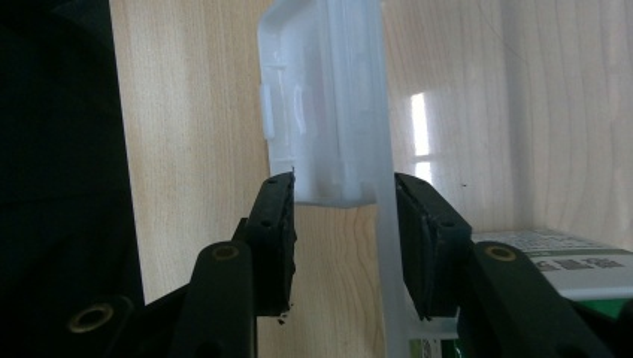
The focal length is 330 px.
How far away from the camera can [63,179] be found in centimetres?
20.8

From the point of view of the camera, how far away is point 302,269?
17.2 centimetres

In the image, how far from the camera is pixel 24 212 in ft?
0.658

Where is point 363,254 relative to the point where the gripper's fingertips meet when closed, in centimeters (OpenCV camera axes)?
(1.6, 3.3, 5.7)

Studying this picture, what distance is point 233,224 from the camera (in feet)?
0.572

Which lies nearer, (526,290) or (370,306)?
(526,290)

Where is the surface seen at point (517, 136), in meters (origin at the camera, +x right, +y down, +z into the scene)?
(0.100, -0.021, 0.161)

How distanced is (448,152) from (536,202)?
5.0 centimetres

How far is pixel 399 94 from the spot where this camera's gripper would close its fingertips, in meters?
0.080

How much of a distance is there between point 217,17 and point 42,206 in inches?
6.38

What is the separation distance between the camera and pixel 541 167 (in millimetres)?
160

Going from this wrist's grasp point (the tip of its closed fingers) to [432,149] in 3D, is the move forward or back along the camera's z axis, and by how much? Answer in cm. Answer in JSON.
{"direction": "forward", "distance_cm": 5.2}

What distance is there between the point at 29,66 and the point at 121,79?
0.276ft

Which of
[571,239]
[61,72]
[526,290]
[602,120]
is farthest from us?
[61,72]

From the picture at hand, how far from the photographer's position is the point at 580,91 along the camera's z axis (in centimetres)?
15.8

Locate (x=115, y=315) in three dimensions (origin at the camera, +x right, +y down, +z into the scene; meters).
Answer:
(-0.035, 0.024, 0.057)

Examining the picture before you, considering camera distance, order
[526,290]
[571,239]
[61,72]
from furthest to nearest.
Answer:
1. [61,72]
2. [571,239]
3. [526,290]

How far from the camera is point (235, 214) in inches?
6.84

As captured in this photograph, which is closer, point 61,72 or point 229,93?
point 229,93

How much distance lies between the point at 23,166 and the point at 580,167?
311mm

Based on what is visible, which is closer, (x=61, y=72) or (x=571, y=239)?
(x=571, y=239)

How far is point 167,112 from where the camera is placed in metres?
0.175

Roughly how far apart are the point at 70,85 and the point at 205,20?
119mm

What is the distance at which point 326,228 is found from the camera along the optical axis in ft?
0.559

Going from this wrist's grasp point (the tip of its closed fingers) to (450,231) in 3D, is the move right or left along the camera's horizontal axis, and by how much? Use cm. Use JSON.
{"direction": "right", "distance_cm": 2.0}

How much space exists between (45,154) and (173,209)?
0.103m

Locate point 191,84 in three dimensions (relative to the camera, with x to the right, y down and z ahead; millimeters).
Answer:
(-67, -51, 174)
